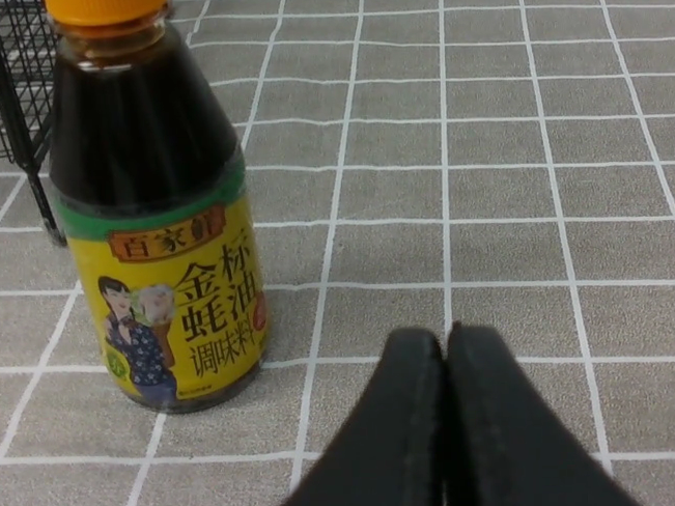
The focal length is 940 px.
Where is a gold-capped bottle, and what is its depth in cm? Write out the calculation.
Location: (146, 148)
Edges: (51, 135), (218, 103)
Span in pixels = sqrt((218 - 51)^2 + (135 - 103)^2) = 170 px
True span: about 4.8 cm
Depth = focal length * true span / span in pixels = 940 * 4.8 / 170 = 26.5 cm
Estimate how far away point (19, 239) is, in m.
0.405
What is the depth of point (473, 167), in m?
0.437
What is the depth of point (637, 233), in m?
0.393
